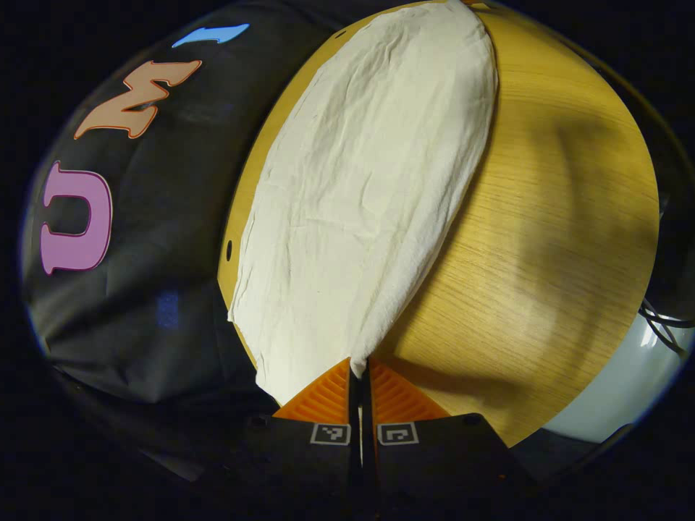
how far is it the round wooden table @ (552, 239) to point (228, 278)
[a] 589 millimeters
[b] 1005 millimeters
a
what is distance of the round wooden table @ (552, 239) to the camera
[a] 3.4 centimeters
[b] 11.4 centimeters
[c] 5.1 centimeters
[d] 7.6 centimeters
d
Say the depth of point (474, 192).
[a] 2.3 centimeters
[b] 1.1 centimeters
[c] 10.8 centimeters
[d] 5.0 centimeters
c
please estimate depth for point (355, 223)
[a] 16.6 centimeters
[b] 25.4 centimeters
a
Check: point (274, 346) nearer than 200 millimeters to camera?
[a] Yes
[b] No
b
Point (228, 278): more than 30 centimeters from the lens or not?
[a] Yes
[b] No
a
